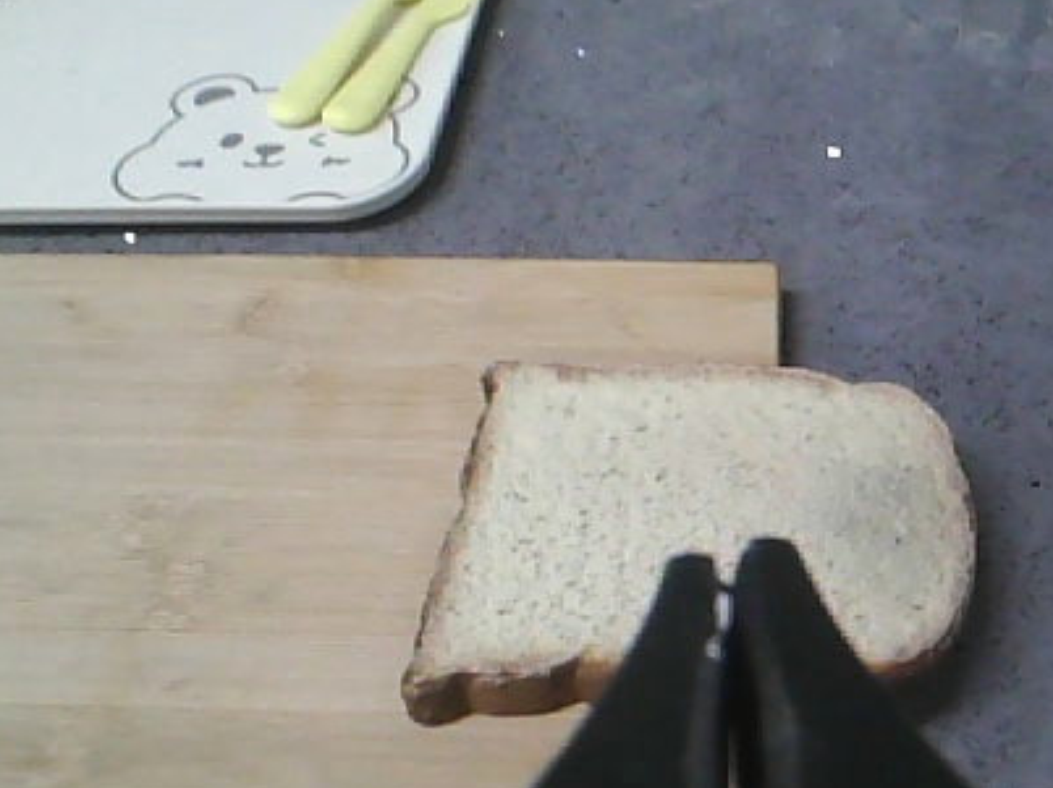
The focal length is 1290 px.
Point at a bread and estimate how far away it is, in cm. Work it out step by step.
Pixel: (603, 472)
Edges: (443, 543), (973, 543)
Span in pixels = 973 - 443 = 530 px
Actual span ≈ 13.7 cm
Depth = focal length * actual span / span in pixels = 1290 * 13.7 / 530 = 33.3 cm
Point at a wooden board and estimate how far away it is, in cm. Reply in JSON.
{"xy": [179, 467], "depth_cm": 37.8}
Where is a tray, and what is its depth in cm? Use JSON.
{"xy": [66, 74], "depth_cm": 56.4}
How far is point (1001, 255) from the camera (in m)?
0.47
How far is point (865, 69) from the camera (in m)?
0.57
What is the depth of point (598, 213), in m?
0.49
